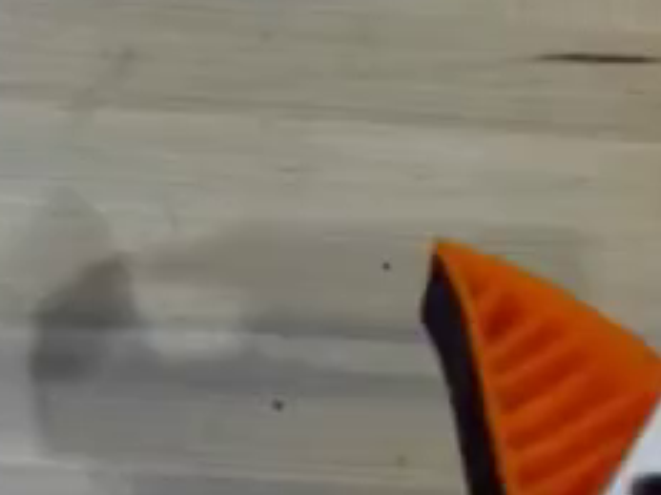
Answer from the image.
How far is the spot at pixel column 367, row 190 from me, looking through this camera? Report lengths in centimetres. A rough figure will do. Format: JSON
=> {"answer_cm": 44}
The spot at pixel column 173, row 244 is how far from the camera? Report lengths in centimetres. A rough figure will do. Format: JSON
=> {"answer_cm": 43}
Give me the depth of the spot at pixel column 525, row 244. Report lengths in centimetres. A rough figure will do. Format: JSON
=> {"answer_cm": 45}
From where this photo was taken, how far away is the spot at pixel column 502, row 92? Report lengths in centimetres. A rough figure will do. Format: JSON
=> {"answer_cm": 45}
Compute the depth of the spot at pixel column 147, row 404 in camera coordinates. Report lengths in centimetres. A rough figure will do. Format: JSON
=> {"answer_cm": 42}
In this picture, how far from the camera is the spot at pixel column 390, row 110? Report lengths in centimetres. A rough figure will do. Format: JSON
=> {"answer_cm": 45}
